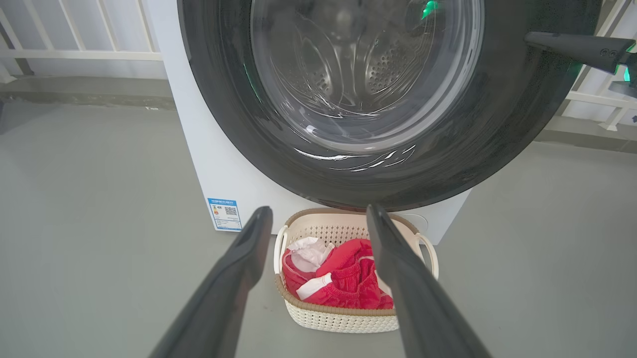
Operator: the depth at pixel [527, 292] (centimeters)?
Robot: 59.2 cm
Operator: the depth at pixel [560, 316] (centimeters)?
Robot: 55.2 cm
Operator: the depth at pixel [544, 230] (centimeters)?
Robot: 77.5 cm
